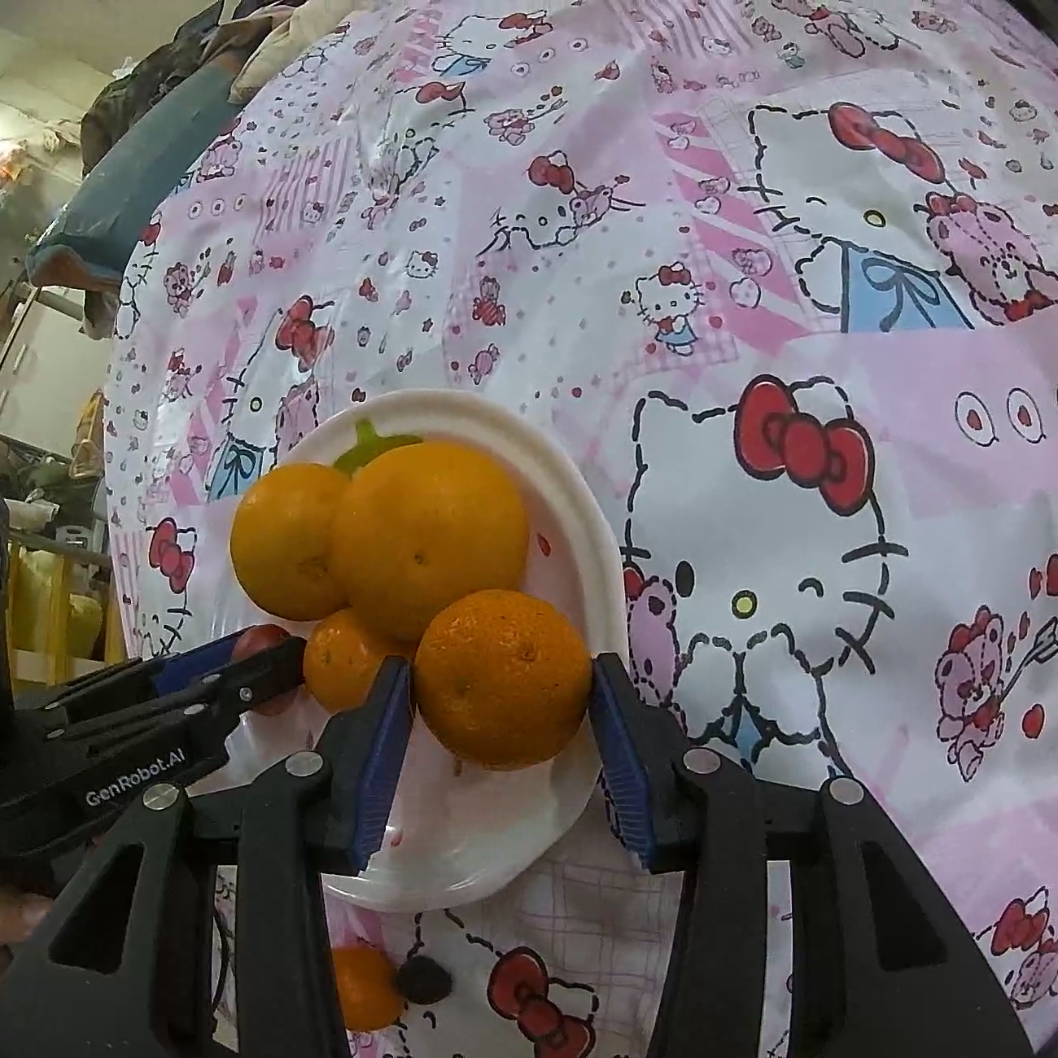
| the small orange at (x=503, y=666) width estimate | 4.2 centimetres |
